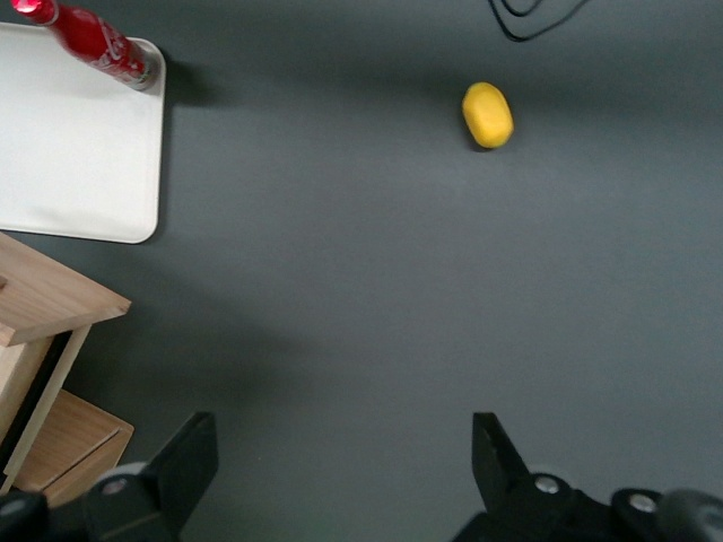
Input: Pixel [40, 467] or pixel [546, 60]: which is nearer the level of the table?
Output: pixel [546, 60]
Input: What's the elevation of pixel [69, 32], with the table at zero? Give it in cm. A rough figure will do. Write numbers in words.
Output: fourteen centimetres
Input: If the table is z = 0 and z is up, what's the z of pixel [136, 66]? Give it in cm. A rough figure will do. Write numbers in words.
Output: four centimetres
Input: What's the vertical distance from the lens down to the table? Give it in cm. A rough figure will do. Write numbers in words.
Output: sixty centimetres
